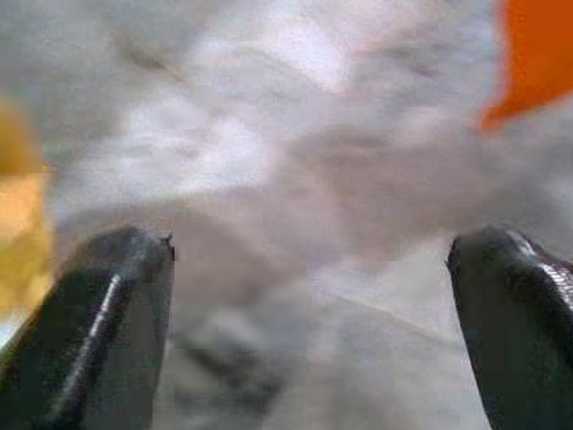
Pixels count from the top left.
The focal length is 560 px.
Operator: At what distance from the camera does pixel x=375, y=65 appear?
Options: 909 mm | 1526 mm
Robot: 909 mm
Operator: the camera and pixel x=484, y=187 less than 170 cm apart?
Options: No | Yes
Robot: Yes
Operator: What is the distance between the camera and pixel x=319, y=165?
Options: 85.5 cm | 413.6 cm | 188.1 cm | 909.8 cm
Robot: 85.5 cm
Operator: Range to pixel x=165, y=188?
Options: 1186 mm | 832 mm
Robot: 832 mm
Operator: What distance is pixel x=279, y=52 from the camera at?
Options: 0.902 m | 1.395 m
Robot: 0.902 m
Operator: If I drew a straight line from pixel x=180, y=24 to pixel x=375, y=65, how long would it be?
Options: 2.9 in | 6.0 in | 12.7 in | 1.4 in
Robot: 12.7 in
